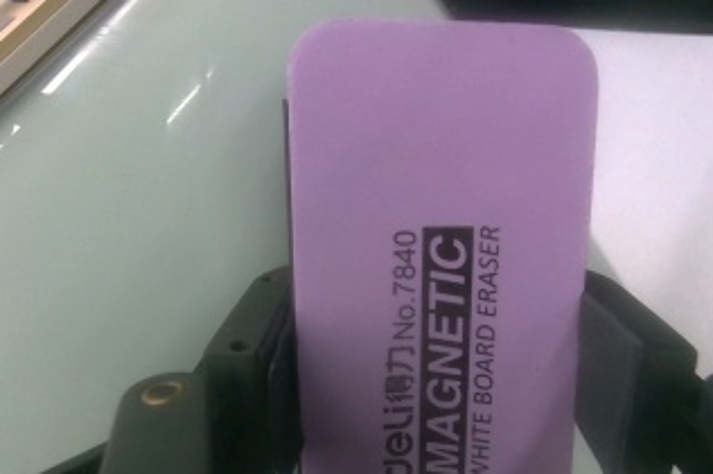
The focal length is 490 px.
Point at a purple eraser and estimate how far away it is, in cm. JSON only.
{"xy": [443, 109], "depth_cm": 7.8}
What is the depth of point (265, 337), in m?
0.075
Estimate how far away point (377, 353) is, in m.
0.083
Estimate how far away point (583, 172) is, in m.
0.081
